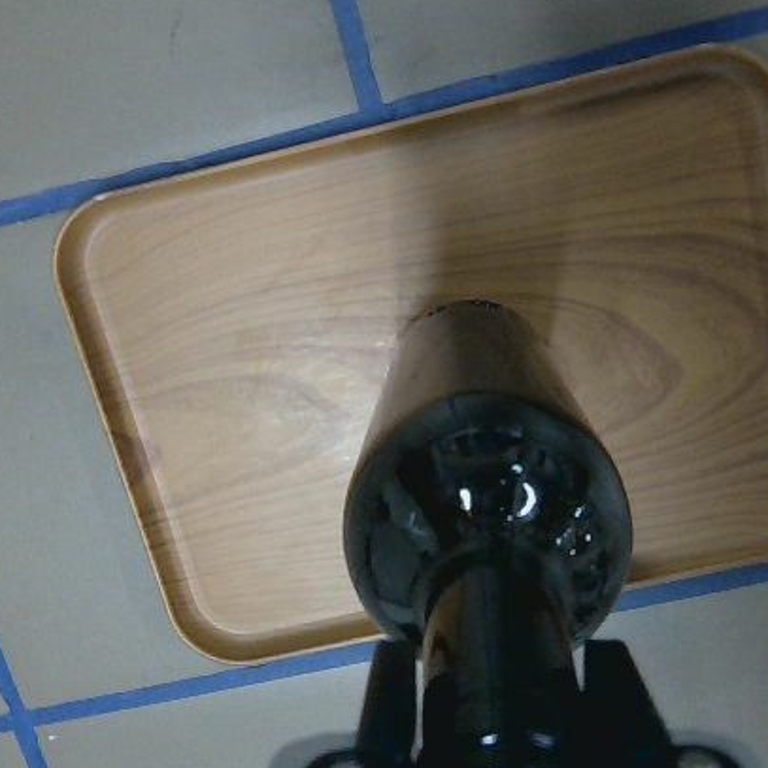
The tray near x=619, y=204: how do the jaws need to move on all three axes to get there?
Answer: 6.6 centimeters right, 10.9 centimeters up, 21.4 centimeters forward
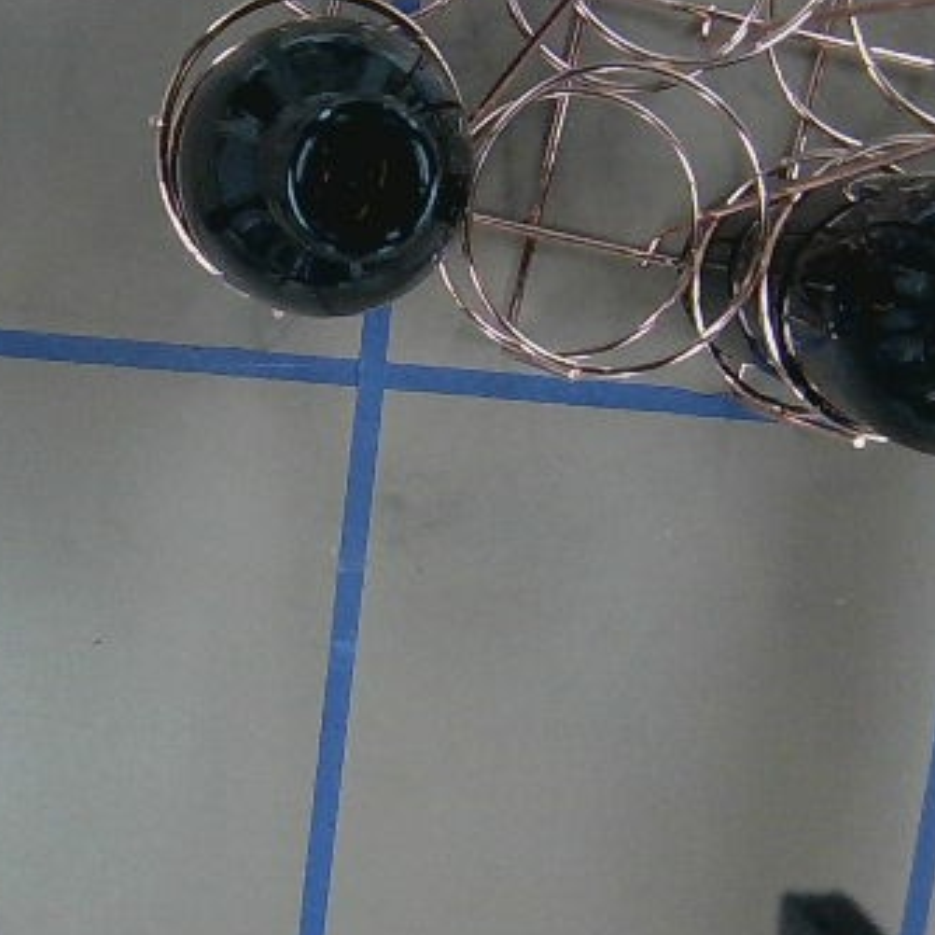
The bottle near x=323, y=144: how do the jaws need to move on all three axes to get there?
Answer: 0.5 centimeters left, 10.4 centimeters up, 5.9 centimeters forward
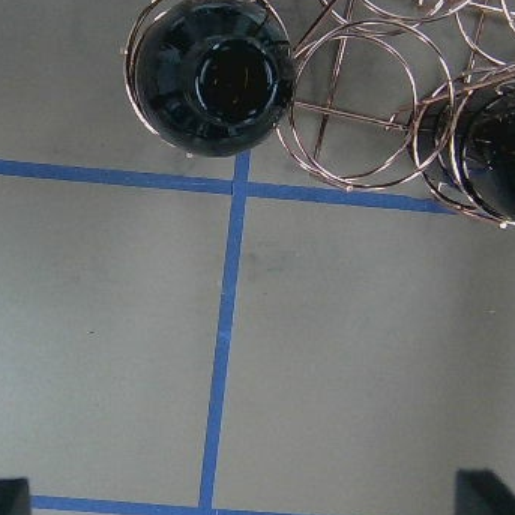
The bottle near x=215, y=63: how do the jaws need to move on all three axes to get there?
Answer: 0.4 centimeters left, 10.4 centimeters up, 5.7 centimeters forward
